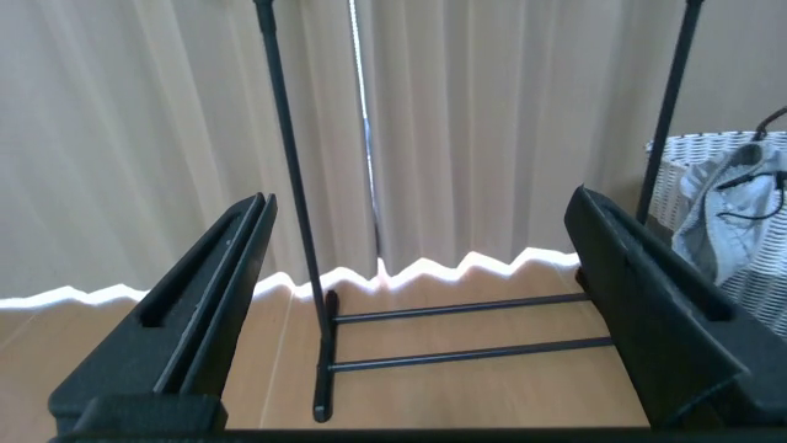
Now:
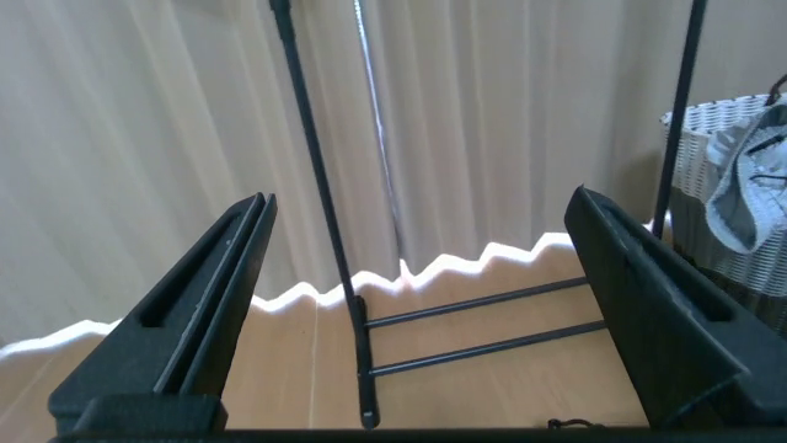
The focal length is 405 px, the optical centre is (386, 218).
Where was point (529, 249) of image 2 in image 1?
[509, 262]
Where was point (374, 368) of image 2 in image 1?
[335, 363]
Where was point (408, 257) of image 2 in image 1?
[386, 258]
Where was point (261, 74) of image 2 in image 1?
[251, 62]
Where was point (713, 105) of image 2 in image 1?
[700, 137]
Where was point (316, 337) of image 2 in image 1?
[285, 327]
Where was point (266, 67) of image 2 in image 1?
[256, 55]
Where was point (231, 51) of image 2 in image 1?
[224, 36]
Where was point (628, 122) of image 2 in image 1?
[618, 145]
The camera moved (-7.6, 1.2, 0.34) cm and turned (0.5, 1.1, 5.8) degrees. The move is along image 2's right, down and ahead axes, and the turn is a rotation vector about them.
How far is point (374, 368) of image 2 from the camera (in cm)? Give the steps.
In image 1: (335, 363)
Lens distortion: small
Corrected for the turn = (335, 363) rotated by (-0.5, -1.1, -5.8) degrees = (342, 372)
Parallax in x = 342 - 374 = -32 px
Pixels from centre = 342 - 386 = -44 px
Depth = (focal length × move right - pixels from centre × move ahead) / parallax = (405 × (-7.6) - (-44) × 0.34) / (-32) = (-3078 - (-14.96)) / (-32) = -3063.04 / (-32) = 95.7 cm
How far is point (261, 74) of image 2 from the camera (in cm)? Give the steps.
In image 1: (251, 62)
Lens distortion: small
Corrected for the turn = (251, 62) rotated by (-0.5, -1.1, -5.8) degrees = (228, 80)
Parallax in x = 228 - 261 = -33 px
Pixels from centre = 228 - 386 = -158 px
Depth = (focal length × move right - pixels from centre × move ahead) / parallax = (405 × (-7.6) - (-158) × 0.34) / (-33) = (-3078 - (-53.72)) / (-33) = -3024.28 / (-33) = 91.6 cm
